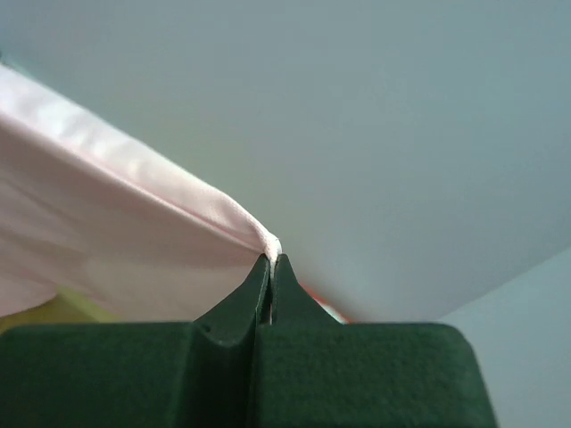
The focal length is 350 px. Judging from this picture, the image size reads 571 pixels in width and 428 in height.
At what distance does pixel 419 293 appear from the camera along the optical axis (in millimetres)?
702

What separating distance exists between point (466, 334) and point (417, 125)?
37.6 centimetres

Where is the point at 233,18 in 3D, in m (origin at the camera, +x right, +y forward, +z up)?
(-0.090, 0.573, 0.326)

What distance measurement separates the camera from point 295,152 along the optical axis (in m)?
0.652

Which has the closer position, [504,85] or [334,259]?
[504,85]

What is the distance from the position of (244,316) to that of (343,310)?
0.775m

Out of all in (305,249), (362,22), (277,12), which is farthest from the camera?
(305,249)

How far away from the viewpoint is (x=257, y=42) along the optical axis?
0.577 meters

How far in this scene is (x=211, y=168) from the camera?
0.757 metres

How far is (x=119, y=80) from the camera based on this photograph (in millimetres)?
737

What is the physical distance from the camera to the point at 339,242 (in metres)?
0.721

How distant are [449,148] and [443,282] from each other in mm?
268

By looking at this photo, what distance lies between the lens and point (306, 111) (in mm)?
604

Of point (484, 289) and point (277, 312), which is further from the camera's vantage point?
point (484, 289)

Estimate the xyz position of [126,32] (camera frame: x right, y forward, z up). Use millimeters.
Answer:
(-312, 669, 354)

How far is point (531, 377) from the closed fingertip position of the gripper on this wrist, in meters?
0.483

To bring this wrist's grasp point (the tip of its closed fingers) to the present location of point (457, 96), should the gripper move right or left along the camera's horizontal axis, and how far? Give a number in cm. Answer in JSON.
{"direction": "right", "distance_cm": 25.0}

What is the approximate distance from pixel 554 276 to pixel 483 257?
0.105 m

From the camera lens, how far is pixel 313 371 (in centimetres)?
3.1

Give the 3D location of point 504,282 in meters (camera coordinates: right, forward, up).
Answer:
(0.384, 0.614, -0.118)

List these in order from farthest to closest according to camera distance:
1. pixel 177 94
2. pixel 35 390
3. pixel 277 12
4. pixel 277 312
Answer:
pixel 177 94
pixel 277 12
pixel 277 312
pixel 35 390

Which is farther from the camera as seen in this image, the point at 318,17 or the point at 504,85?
the point at 318,17

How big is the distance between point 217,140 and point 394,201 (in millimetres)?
369

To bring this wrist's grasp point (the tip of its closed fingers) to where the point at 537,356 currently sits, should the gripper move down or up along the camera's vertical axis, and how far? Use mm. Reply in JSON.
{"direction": "down", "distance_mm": 169}

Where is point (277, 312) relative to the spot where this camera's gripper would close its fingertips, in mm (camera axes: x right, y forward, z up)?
(4, -63, -4)

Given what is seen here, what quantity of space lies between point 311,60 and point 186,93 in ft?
0.880

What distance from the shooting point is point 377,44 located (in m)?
0.508
